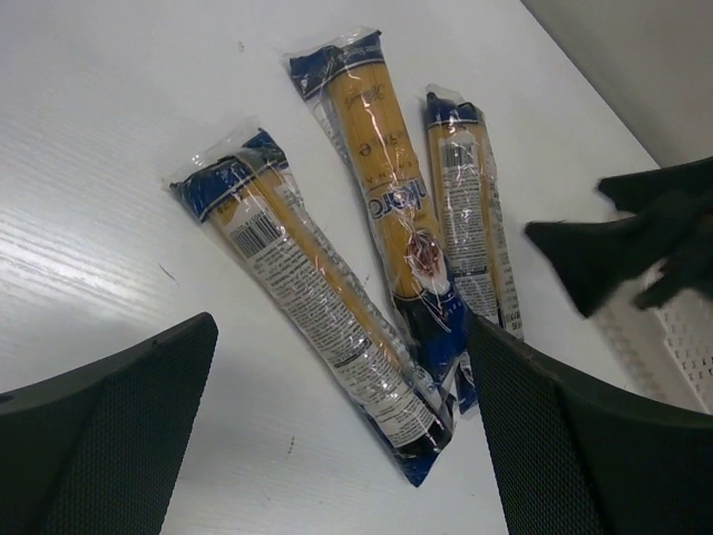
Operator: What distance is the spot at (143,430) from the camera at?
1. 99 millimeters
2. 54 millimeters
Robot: 1
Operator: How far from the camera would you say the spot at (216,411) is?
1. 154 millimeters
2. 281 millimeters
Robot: 2
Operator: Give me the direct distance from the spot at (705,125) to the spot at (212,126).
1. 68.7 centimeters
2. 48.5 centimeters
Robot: 1
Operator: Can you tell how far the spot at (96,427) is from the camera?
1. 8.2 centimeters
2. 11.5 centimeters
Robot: 1
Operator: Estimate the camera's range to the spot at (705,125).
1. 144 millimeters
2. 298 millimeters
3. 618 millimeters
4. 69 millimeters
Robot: 3
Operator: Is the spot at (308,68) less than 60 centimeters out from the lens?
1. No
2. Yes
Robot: 2
